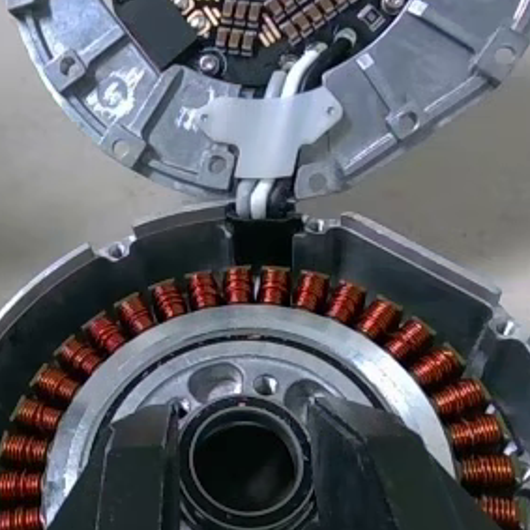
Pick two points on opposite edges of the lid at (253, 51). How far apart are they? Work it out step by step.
Actual span ≈ 8.0 cm
Edges: (29, 51), (523, 51)
Apparent span = 523 - 29 = 494 px
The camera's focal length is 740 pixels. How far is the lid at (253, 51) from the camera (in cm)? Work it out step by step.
Distance from the camera = focal length × actual span / apparent span = 740 × 8.0 / 494 = 12.0 cm
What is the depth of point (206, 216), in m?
0.123
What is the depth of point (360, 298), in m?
0.119
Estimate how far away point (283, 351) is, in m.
0.114
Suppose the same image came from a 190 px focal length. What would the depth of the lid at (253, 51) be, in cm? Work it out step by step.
Distance from the camera = focal length × actual span / apparent span = 190 × 8.0 / 494 = 3.1 cm
